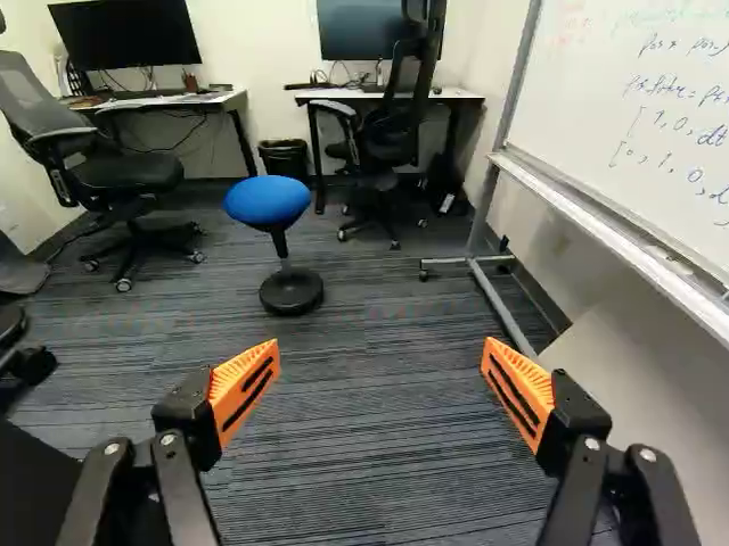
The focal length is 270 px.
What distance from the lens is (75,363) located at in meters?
1.11

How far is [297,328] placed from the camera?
4.167ft

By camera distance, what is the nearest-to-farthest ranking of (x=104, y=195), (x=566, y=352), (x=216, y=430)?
(x=216, y=430) < (x=566, y=352) < (x=104, y=195)

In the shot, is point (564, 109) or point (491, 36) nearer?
point (564, 109)

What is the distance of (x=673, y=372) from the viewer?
664mm

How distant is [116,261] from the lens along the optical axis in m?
1.64

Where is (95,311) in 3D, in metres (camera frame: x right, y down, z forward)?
(-1.413, 0.132, 1.335)

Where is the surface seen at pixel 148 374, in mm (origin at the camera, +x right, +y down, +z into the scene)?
(-915, 364, 1078)

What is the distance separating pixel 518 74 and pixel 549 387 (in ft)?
4.12

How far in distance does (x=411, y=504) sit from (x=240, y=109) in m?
2.68

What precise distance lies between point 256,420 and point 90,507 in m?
1.02

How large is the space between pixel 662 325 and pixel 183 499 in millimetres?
1032

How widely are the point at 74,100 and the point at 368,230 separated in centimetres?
210.4

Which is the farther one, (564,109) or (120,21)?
(120,21)

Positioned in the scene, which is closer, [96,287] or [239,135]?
[96,287]

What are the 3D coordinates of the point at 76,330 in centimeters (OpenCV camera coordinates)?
(-141.1, 21.6, 124.3)

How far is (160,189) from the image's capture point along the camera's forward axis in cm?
133.5

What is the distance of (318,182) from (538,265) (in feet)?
5.93

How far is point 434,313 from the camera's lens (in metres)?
1.35

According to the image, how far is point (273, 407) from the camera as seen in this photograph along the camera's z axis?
3.238 ft

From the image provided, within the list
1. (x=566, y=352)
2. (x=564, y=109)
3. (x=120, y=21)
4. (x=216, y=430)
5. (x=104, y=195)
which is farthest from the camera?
(x=120, y=21)

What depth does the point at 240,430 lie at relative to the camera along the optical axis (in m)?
0.93

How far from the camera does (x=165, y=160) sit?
1.46m
